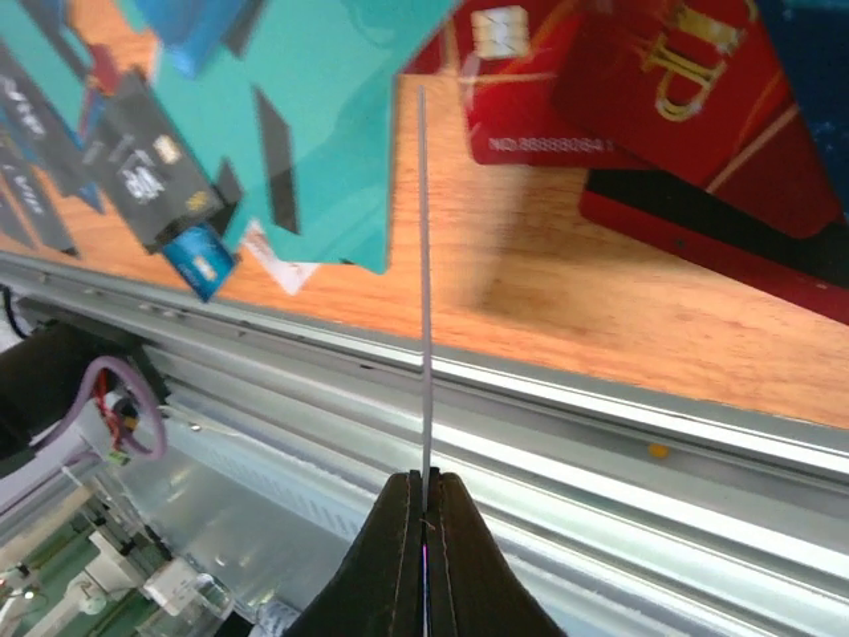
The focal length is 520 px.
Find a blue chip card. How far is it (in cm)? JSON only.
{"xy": [199, 255], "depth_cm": 22.4}
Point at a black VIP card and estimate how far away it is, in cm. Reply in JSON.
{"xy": [137, 158], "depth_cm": 20.9}
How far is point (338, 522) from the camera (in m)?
0.30
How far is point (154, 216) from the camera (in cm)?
22.8
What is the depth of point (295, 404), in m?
0.25
